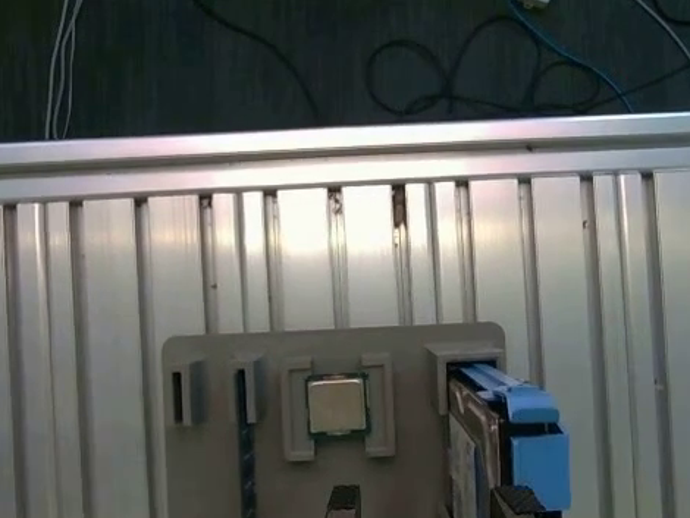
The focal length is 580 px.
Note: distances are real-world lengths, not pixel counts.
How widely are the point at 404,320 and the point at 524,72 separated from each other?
1.017 metres

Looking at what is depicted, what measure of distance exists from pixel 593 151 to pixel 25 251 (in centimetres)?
36.1

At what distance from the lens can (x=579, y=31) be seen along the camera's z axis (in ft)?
4.000

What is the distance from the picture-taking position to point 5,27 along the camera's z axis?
128.5 cm

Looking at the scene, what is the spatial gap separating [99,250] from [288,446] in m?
0.169

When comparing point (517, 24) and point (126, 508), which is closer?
point (126, 508)

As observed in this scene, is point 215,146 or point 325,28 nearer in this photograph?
point 215,146

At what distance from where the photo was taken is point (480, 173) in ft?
1.198

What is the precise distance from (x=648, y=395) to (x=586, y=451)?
2.09 inches

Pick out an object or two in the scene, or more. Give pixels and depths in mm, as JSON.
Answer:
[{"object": "dark floor", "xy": [292, 15], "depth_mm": 1248}]

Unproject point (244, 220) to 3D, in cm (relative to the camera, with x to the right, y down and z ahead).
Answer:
(-6.2, -2.3, 37.0)

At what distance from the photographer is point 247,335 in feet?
1.167

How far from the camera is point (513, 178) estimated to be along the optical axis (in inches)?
14.38

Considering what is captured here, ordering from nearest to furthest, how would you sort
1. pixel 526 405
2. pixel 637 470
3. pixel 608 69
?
pixel 526 405
pixel 637 470
pixel 608 69

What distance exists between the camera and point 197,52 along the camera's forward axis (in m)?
1.254

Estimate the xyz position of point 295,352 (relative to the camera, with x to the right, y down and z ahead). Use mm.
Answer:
(-29, 57, 352)

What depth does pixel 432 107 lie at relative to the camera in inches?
48.05

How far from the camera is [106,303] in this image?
36.9cm
